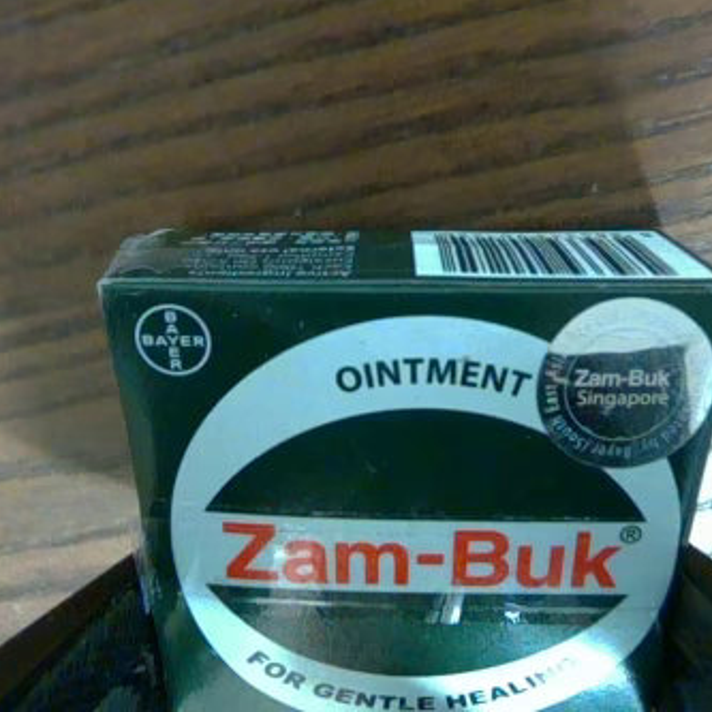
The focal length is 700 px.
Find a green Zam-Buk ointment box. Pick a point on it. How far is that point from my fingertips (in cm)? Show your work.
Where the fingertips would meet: pixel (391, 574), depth ≈ 9.5 cm
Green Zam-Buk ointment box: pixel (420, 400), depth ≈ 6.9 cm
Forward = object depth − fingertip depth = 6.9 − 9.5 = -2.6 cm
Right of the fingertips ≈ 0.3 cm
Down from the fingertips ≈ -2.7 cm
Distance = √(forward² + right² + down²) = √((-2.6)² + 0.3² + (-2.7)²) = 3.8 cm
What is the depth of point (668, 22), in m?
0.08
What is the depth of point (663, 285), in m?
0.07
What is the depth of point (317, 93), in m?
0.08
